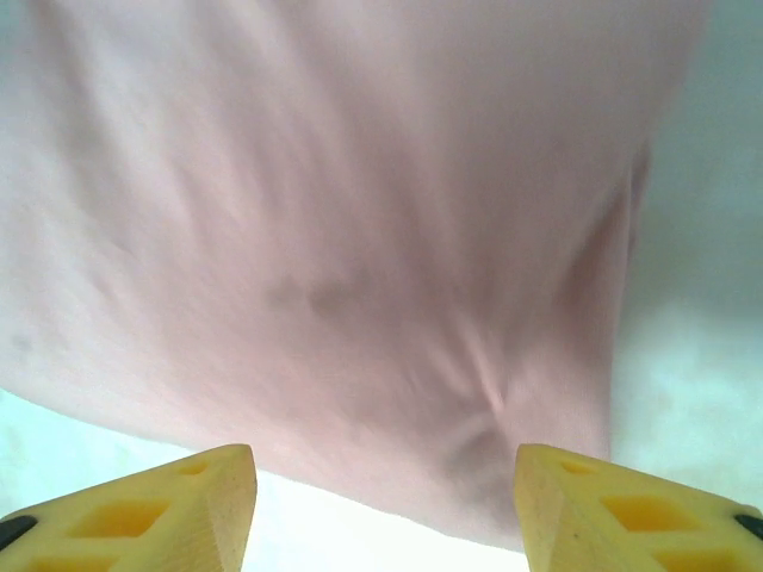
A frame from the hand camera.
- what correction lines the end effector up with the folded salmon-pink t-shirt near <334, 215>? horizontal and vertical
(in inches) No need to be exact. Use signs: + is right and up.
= (-1, 1)
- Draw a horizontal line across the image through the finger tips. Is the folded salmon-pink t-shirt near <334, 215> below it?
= no
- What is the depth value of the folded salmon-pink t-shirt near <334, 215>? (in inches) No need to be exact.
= 7
